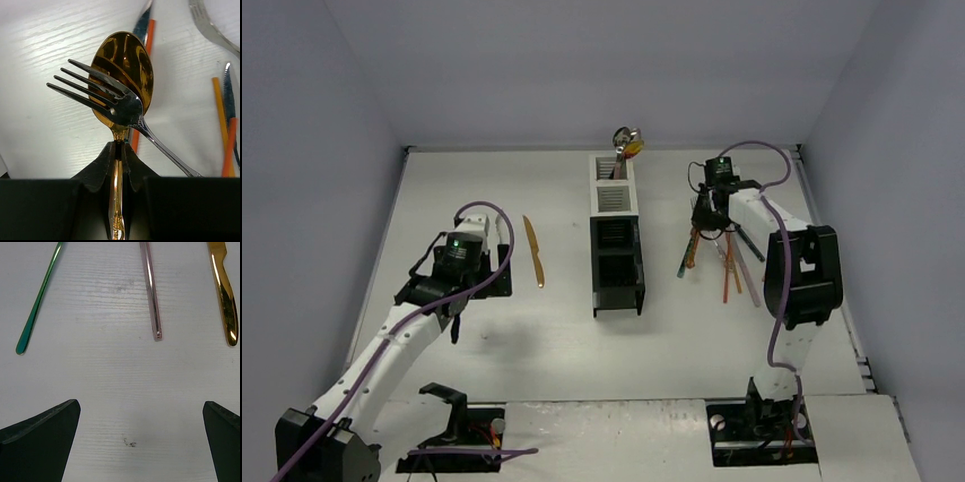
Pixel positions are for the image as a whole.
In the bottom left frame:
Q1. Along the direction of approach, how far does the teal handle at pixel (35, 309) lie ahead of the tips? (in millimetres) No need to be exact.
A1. It's 140 millimetres.

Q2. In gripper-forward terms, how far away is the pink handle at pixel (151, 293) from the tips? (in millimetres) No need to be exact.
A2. I'd say 152 millimetres.

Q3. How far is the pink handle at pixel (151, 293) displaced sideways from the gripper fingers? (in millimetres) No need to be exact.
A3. Roughly 8 millimetres to the right for the pink handle at pixel (151, 293).

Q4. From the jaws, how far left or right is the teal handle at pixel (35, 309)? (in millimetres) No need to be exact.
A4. 126 millimetres to the left, roughly.

